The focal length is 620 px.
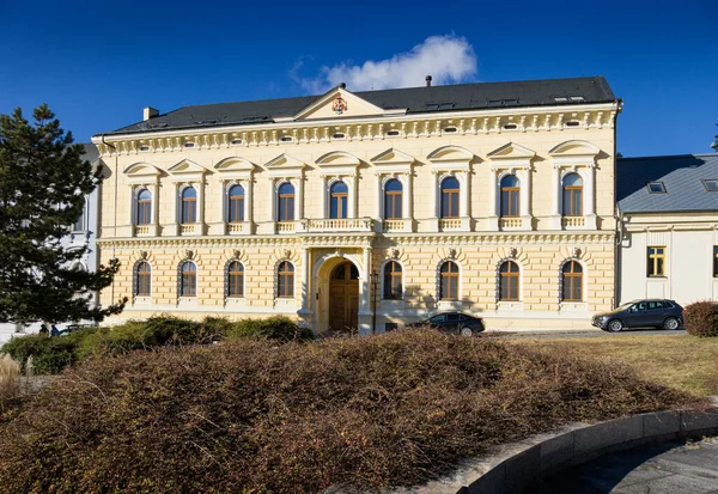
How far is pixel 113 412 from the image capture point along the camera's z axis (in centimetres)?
546

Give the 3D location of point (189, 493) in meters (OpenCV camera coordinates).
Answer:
(-1.35, 1.96, 4.93)

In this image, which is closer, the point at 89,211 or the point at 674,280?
the point at 674,280

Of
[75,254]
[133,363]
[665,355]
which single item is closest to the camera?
[133,363]

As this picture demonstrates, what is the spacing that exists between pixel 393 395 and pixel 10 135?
1883 centimetres

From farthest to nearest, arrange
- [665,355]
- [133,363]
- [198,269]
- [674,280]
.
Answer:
[198,269] > [674,280] > [665,355] > [133,363]

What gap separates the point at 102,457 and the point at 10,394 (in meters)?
4.11

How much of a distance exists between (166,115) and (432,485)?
38544 millimetres

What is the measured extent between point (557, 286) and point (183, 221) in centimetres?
2126

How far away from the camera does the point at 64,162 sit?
69.1ft

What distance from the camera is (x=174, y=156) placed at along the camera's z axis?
120 ft

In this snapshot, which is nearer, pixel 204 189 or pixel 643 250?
pixel 643 250

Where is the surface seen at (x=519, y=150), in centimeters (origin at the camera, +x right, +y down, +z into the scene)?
(809, -487, 3109)

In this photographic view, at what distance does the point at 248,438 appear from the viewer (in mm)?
5488

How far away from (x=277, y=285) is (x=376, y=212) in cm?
695

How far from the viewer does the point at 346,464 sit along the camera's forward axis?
5133mm

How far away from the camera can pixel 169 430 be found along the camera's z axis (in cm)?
537

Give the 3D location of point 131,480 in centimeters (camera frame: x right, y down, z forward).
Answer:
(-184, 188, 500)

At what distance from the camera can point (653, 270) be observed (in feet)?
98.8

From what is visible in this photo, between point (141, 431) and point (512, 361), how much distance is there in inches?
203

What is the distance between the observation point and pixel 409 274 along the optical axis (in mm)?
32312

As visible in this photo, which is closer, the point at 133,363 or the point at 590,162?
the point at 133,363

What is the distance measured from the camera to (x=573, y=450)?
7004mm
